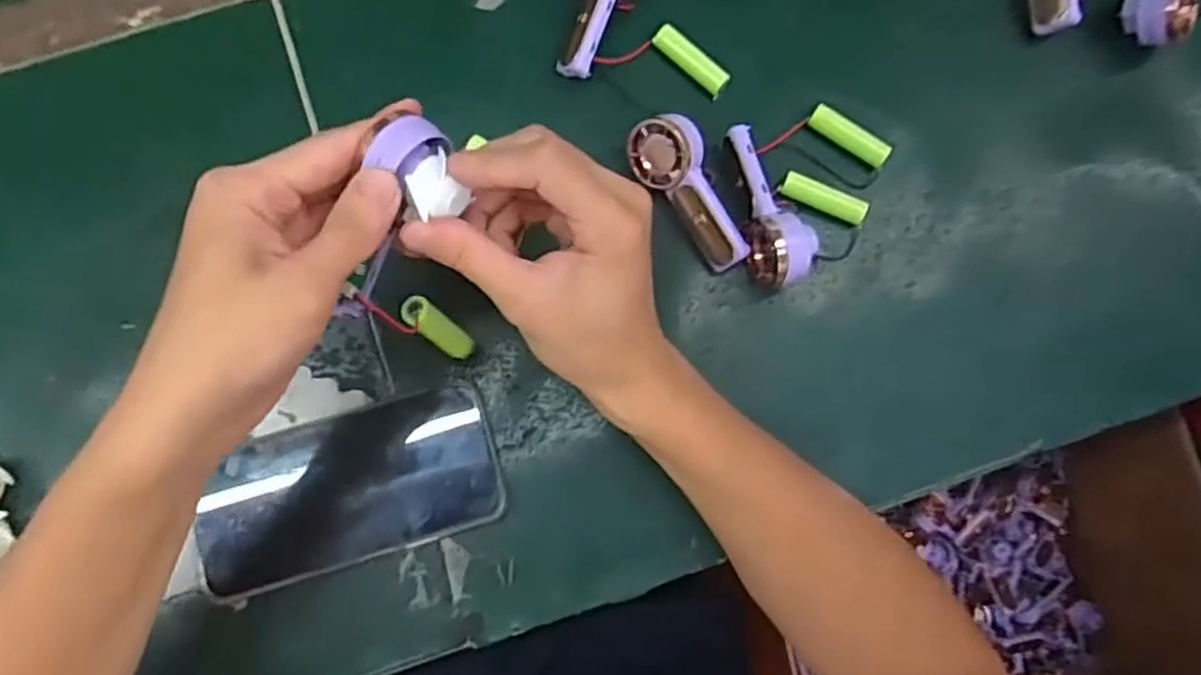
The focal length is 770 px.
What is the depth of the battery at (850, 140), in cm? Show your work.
Opposite edges: (812, 112), (886, 160)
True size ≈ 5.2 cm
Size in the image = √((886 - 812)² + (160 - 112)²) = 88 px
Distance from the camera = focal length · true size / size in the image = 770 · 5.2 / 88 = 45.5 cm
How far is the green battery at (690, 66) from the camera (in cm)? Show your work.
Opposite edges: (657, 30), (723, 88)
True size ≈ 5.2 cm
Size in the image = √((723 - 657)² + (88 - 30)²) = 88 px
Distance from the camera = focal length · true size / size in the image = 770 · 5.2 / 88 = 45.5 cm
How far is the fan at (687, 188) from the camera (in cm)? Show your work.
Opposite edges: (652, 117), (718, 273)
True size ≈ 9.6 cm
Size in the image = √((718 - 652)² + (273 - 117)²) = 169 px
Distance from the camera = focal length · true size / size in the image = 770 · 9.6 / 169 = 43.7 cm
